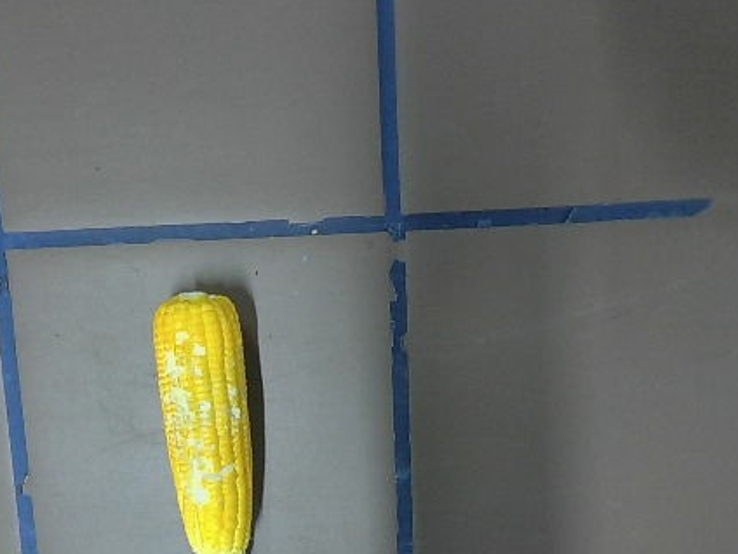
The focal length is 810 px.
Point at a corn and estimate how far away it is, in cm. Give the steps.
Pixel: (197, 333)
Opposite edges: (167, 447), (250, 438)
Apparent size = sqrt((250 - 167)**2 + (447 - 438)**2) = 83 px
Physical size ~ 4.8 cm
Depth = focal length * physical size / apparent size = 810 * 4.8 / 83 = 46.8 cm
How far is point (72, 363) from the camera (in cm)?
49.7
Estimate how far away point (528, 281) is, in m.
0.48
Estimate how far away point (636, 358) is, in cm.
49.0
